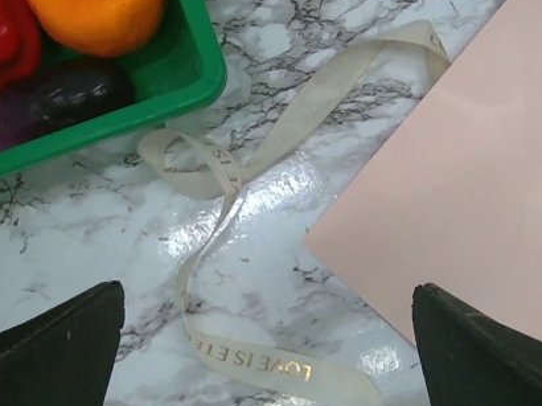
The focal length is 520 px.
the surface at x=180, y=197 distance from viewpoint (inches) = 13.1
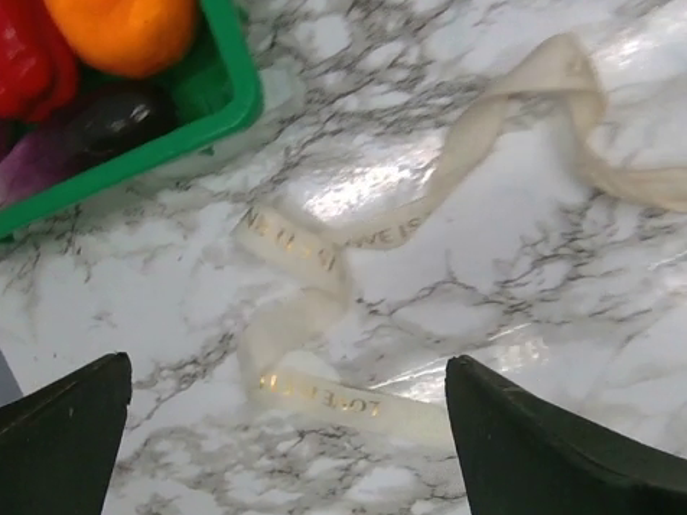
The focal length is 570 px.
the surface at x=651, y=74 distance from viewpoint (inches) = 11.3
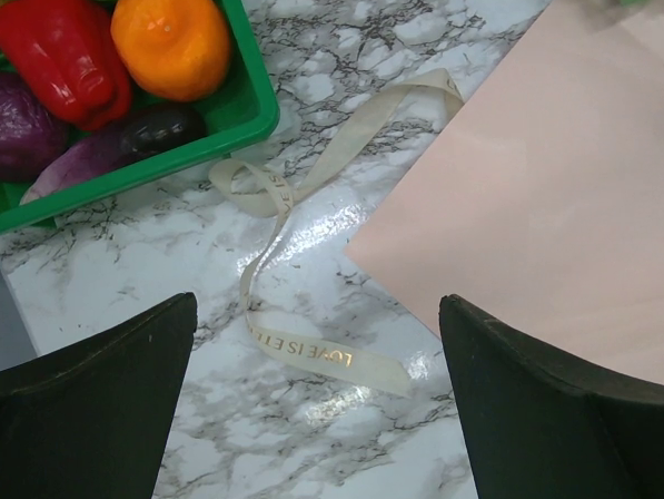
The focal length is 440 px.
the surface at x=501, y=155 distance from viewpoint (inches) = 12.9
